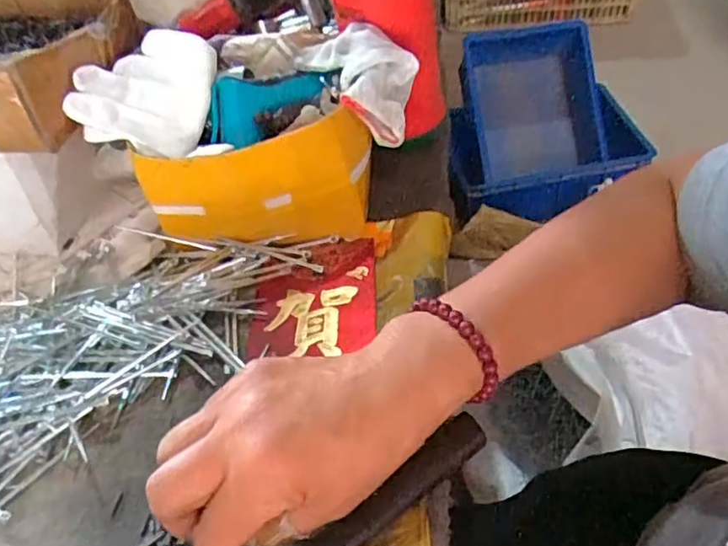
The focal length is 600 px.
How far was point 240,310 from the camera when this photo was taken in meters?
0.42

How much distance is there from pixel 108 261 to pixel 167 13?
0.30m

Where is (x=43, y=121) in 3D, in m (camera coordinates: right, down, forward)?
(-0.206, -0.096, 0.408)

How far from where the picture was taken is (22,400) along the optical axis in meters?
0.37

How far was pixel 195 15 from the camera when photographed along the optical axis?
56.9 cm

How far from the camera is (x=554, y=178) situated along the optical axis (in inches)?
48.40

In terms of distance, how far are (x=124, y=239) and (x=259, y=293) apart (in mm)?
133

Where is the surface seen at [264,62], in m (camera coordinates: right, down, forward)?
(-0.077, -0.163, 0.492)

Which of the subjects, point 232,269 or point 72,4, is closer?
point 232,269

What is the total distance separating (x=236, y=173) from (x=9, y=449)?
21.8cm

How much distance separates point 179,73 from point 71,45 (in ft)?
0.23

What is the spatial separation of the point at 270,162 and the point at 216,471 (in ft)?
0.71

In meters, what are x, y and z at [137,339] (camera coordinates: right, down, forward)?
(-0.146, 0.045, 0.395)

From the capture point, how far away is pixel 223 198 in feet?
1.41

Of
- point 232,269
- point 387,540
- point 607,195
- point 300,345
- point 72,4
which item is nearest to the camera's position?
point 387,540

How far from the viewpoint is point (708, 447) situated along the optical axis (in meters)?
0.86

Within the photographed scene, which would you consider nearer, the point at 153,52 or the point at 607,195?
the point at 607,195

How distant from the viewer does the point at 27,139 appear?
41.3cm

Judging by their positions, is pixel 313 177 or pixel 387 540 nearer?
pixel 387 540

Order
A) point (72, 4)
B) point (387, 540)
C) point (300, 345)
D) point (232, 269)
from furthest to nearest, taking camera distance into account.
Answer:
point (72, 4)
point (232, 269)
point (300, 345)
point (387, 540)

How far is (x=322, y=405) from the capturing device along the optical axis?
0.899 ft

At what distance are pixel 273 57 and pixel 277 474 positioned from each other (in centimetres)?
34.7

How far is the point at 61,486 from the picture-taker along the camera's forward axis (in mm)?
349
